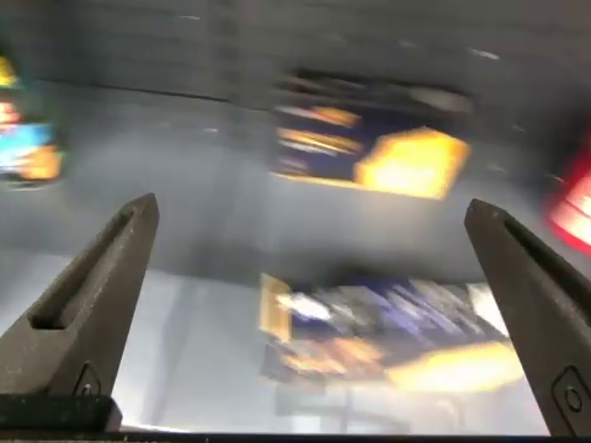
Q: I'd like the distance from the camera to the spot at pixel x=99, y=58.
A: 14.6 inches
Q: I'd like the distance from the camera to the spot at pixel x=352, y=138.
A: 14.6 inches
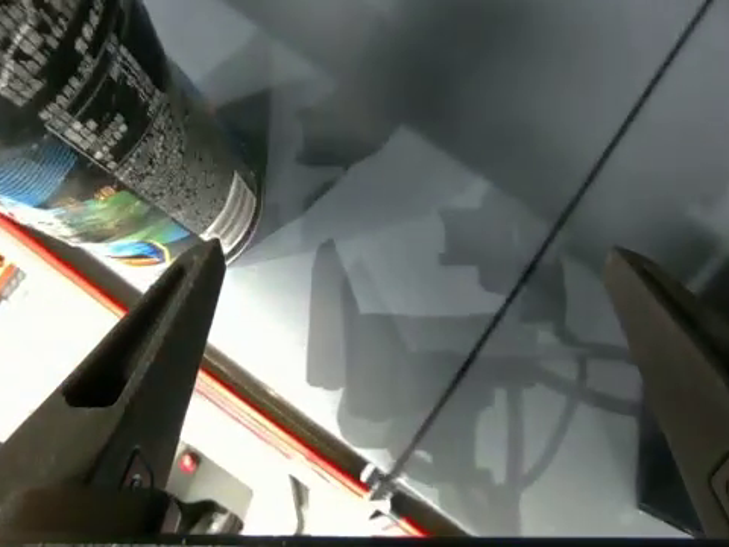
Q: I'd like the distance from the camera to the spot at pixel x=359, y=289.
A: 8.3 inches
Q: I'd like the distance from the camera to the spot at pixel x=328, y=265.
A: 8.4 inches
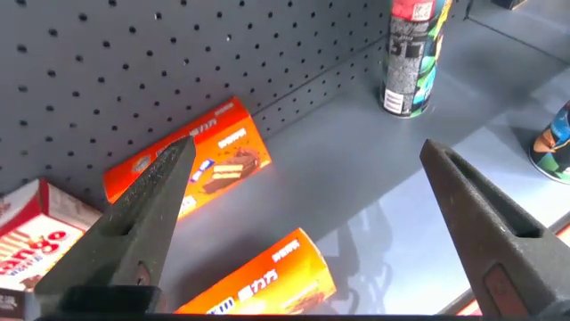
Q: I'd like the distance from the camera to the spot at pixel x=505, y=283.
A: 2.8 inches
Q: I'd like the distance from the camera to the spot at pixel x=541, y=185.
A: 12.3 inches
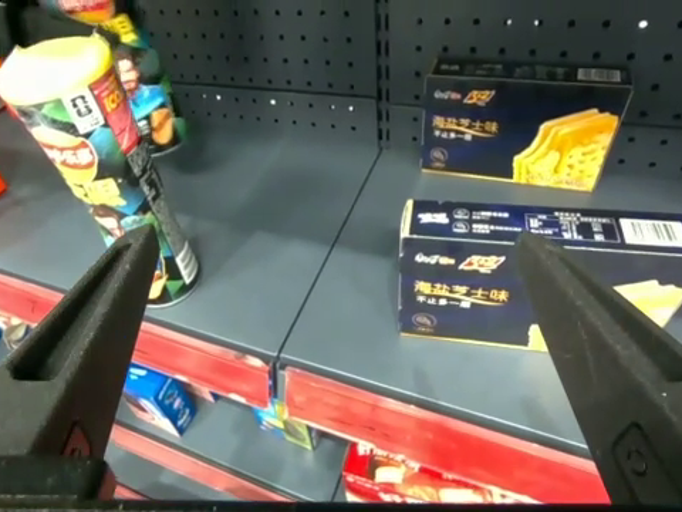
Q: I'd like the distance from the camera to the spot at pixel x=230, y=406.
A: 29.9 inches
Q: I'd like the distance from the camera to the spot at pixel x=245, y=363.
A: 14.1 inches
